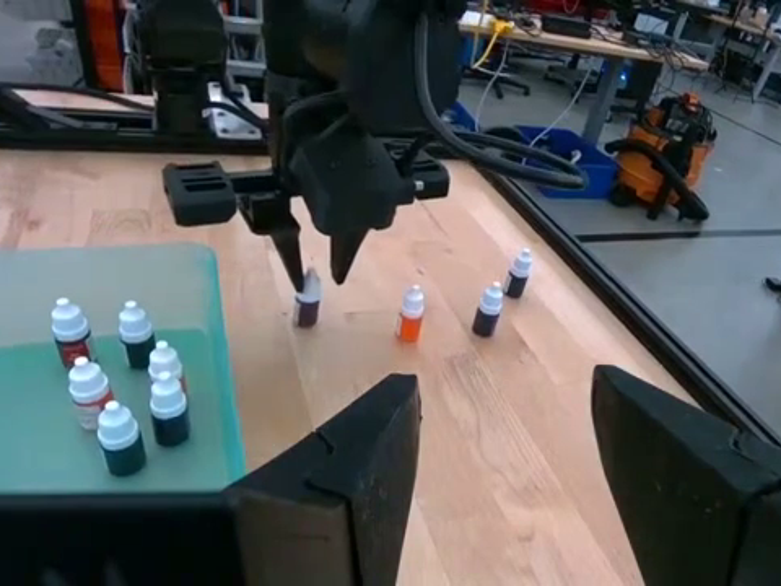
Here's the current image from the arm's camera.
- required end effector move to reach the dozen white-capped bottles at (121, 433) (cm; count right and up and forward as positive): [-18.4, -10.5, 13.0]
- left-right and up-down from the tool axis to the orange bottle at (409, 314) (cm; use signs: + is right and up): [-4.8, -10.0]
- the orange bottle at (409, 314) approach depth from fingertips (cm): 27.7
